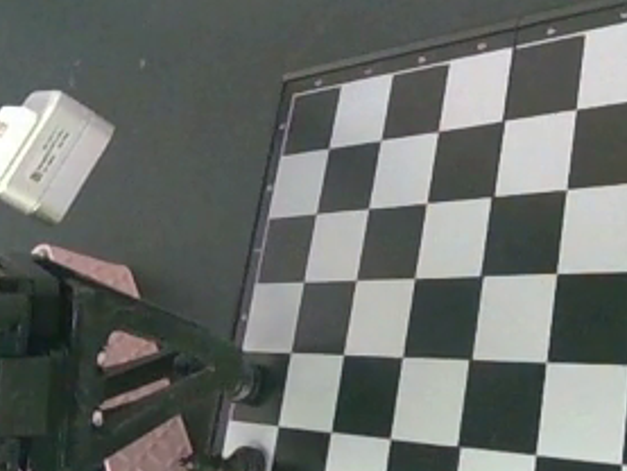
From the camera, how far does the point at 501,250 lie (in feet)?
1.058

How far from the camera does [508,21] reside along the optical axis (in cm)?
35.6

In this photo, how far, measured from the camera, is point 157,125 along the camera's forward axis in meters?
0.553

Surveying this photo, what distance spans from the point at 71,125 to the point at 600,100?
0.601ft

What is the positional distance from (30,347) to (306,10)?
0.251 metres

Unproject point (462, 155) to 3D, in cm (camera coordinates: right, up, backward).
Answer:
(6.0, 3.2, -35.0)

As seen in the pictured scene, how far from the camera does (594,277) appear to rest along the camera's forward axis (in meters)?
0.291

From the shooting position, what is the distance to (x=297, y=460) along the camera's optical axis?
0.364 metres

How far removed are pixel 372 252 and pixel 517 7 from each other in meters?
0.122

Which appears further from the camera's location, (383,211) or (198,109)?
(198,109)

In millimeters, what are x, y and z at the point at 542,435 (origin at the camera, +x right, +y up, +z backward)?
(76, -67, -287)

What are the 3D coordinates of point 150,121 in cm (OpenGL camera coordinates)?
(-9.7, 6.9, -56.0)

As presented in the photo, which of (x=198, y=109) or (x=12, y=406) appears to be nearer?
(x=12, y=406)

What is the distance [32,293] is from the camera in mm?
310

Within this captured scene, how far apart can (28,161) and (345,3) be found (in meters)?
0.213

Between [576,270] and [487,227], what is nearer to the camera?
[576,270]

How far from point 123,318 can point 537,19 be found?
194 mm

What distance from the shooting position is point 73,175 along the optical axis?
1.021 feet

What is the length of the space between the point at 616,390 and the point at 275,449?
0.157 metres

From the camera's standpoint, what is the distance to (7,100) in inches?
28.41

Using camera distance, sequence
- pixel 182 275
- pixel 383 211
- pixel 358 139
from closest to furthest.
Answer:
pixel 383 211 → pixel 358 139 → pixel 182 275

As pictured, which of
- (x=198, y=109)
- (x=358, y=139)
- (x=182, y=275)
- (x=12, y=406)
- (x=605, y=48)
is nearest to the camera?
(x=12, y=406)

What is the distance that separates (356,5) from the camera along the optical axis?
453 mm
